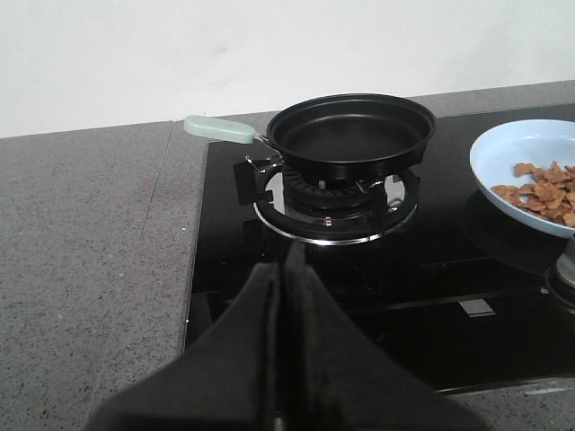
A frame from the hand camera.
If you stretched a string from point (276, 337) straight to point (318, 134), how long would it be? Roughly 412 millimetres
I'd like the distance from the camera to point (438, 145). Roughly 575 millimetres
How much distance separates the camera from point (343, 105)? Roughly 504 millimetres
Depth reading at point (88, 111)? Roughly 691 millimetres
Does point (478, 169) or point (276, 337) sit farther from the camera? Point (478, 169)
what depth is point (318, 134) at Roughly 492 millimetres
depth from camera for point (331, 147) Roughly 469 millimetres
